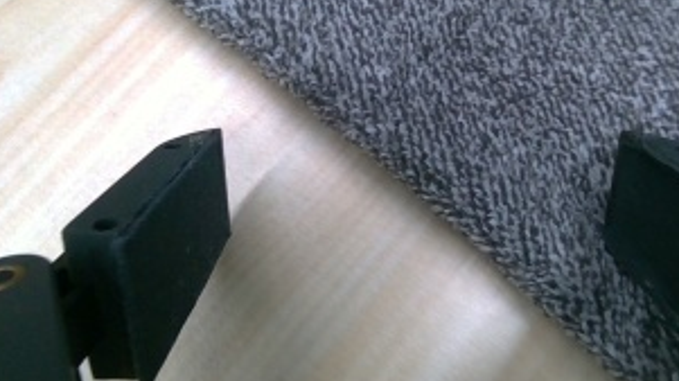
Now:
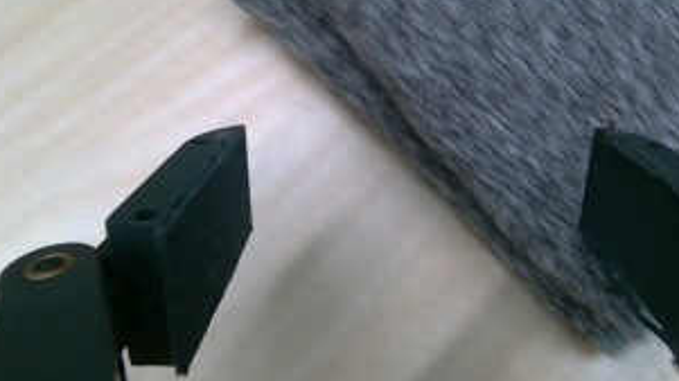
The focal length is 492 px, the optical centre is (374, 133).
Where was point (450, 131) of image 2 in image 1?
moved
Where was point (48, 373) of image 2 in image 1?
on the gripper
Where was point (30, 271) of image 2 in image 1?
on the gripper
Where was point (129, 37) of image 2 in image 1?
out of view
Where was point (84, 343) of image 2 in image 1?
on the gripper
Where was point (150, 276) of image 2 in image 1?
on the gripper
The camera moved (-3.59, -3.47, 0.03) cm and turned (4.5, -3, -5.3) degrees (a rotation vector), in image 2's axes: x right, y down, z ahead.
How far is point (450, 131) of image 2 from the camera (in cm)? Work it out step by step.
Same point in image 1: it moved, so can't triangulate
Depth: about 12.5 cm
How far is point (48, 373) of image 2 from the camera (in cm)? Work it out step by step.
Same point in image 1: it moves with the camera, so can't triangulate
Depth: about 4.8 cm
